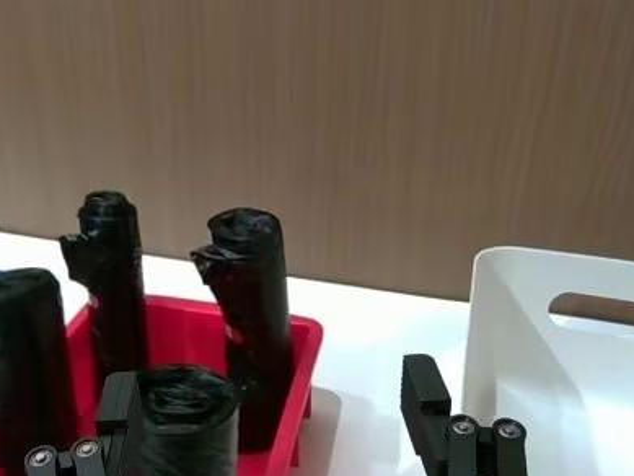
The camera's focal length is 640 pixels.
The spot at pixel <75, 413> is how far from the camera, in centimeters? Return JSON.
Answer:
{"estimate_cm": 36}
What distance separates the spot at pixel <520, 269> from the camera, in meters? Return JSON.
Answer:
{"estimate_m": 0.48}
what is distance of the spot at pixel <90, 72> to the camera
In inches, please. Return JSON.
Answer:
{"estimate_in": 24}
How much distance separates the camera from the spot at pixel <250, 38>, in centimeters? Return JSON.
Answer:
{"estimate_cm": 56}
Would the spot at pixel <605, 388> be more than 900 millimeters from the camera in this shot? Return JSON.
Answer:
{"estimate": false}
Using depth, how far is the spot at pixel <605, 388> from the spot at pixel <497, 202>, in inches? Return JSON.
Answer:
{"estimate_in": 7}
